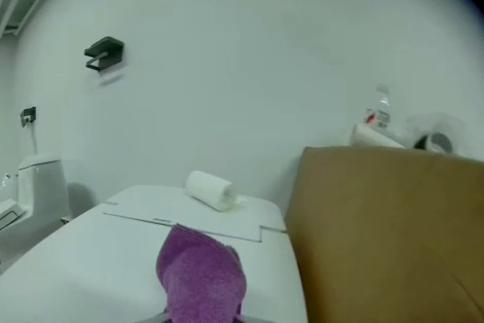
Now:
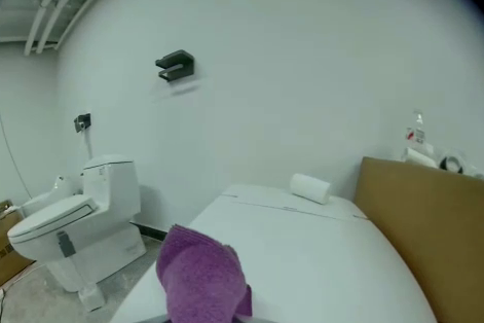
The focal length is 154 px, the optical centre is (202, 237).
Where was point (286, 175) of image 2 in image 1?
[211, 171]
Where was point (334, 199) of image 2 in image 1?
[249, 201]
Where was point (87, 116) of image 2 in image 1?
[33, 110]
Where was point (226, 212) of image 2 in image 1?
[81, 229]
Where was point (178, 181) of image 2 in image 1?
[107, 179]
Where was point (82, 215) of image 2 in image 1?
[8, 222]
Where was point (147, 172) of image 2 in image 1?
[80, 169]
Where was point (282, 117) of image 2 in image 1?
[205, 103]
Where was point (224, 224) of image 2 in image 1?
[61, 249]
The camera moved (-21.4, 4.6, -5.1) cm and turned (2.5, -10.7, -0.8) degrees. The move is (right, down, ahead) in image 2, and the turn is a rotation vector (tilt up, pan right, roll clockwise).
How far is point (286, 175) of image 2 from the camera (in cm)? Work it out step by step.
In image 1: (211, 171)
Lens distortion: too large to triangulate
Depth by eye: about 56.7 cm
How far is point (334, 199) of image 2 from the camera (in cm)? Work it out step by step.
In image 1: (249, 201)
Lens distortion: too large to triangulate
Depth by eye: about 37.0 cm
